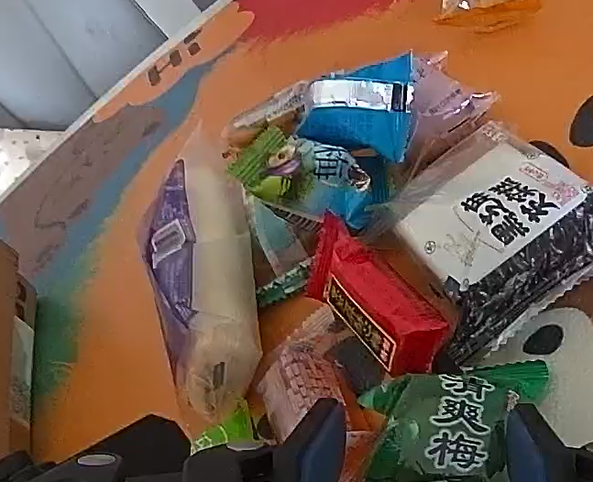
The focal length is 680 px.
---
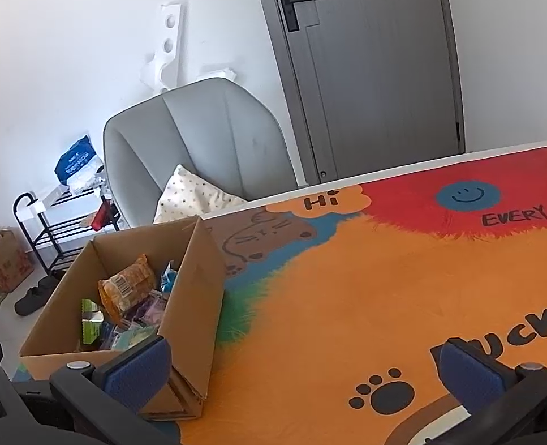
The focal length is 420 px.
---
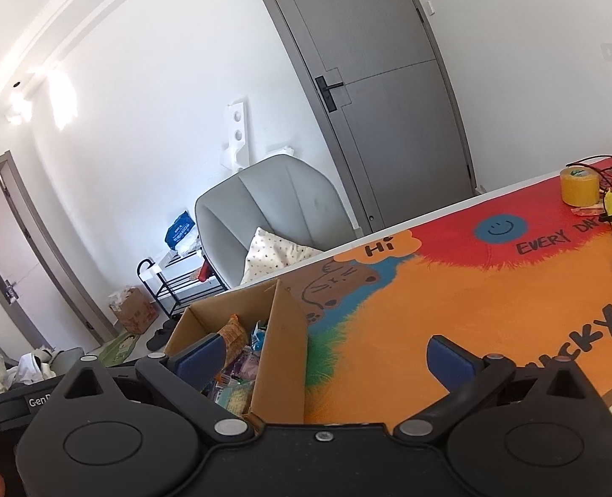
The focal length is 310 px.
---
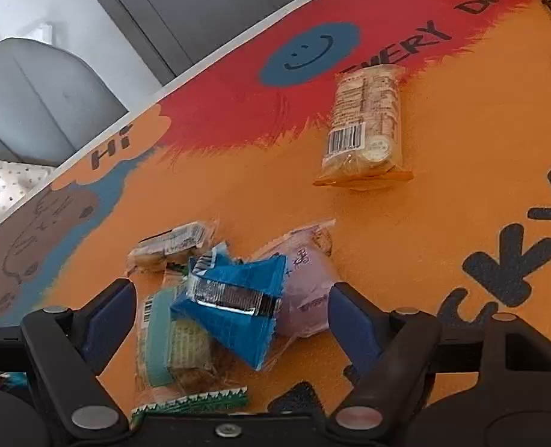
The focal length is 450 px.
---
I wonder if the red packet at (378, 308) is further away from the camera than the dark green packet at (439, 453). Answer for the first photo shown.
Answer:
Yes.
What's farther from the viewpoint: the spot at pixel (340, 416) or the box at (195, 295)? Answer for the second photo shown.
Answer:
The box at (195, 295).
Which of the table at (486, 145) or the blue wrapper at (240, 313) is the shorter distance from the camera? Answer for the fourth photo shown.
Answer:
The blue wrapper.
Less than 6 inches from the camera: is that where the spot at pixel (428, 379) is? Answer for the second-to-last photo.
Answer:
No.
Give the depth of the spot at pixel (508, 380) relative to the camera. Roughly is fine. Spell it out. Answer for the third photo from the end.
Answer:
Three inches.
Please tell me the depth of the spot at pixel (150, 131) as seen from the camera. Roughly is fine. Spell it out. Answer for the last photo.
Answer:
Sixteen inches.
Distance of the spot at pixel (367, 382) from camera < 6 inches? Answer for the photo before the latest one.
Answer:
No.
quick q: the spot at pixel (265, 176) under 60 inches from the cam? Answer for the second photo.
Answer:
Yes.
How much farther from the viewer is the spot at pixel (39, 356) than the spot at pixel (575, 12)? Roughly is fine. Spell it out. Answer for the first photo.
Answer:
Four inches.
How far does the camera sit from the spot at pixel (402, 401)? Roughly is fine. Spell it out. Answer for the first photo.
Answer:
Seven inches.
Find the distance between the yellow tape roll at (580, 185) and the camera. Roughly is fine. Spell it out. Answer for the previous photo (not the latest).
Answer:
Fifteen inches.
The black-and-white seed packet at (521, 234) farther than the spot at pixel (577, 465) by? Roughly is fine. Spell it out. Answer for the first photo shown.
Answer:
Three inches.
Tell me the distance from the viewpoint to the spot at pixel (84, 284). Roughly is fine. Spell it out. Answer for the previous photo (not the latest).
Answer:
Ninety-two inches.
